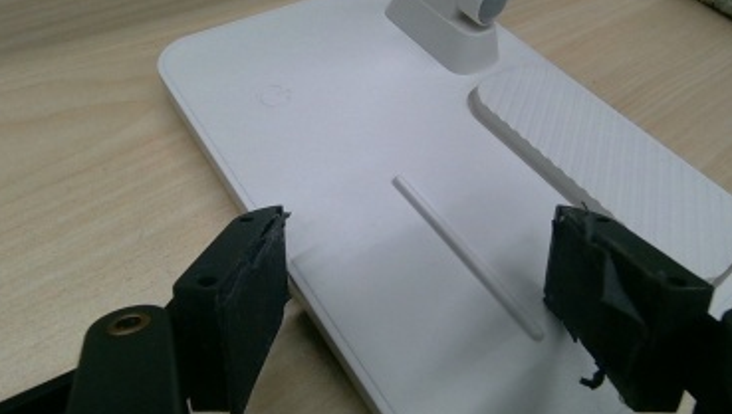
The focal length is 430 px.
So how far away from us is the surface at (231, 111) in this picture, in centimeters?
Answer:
13.9cm
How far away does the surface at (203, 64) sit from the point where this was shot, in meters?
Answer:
0.151m
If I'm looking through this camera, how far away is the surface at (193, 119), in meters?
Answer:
0.136m
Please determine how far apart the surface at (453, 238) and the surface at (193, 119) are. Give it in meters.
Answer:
0.088m
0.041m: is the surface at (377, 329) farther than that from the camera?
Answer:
Yes
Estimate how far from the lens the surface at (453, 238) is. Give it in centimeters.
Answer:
11.3cm
